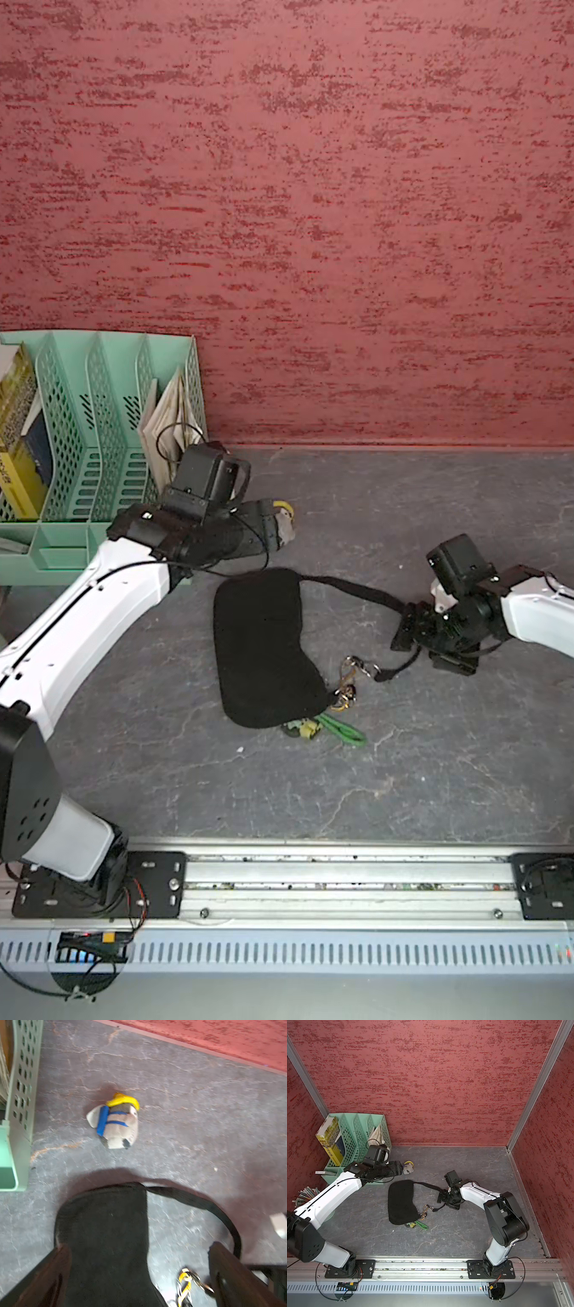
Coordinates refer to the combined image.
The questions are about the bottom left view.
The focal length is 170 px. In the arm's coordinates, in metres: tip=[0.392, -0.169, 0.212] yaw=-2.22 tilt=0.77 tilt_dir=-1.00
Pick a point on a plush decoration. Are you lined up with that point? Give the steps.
Plush decoration: pixel (118, 1124)
Spot straight below the gripper: (102, 1220)
Error right in the image: about 0.015 m
Error up in the image: about 0.132 m
Image right, in the arm's axes = (cos(yaw), sin(yaw)) = (cos(-2.22), sin(-2.22)) = (-0.605, -0.797)
Image up, in the arm's axes = (-sin(yaw), cos(yaw)) = (0.797, -0.605)
Move = error right * image right + error up * image up = 0.015 * (-0.605, -0.797) + 0.132 * (0.797, -0.605) = (0.096, -0.092) m
Target = tip + move = (0.392, -0.169) + (0.096, -0.092) = (0.488, -0.261) m
Distance to move = sqrt(0.096^2 + (-0.092)^2) = 0.133 m
Lined up (within 0.02 m)? 0.133 >= 0.02, so no
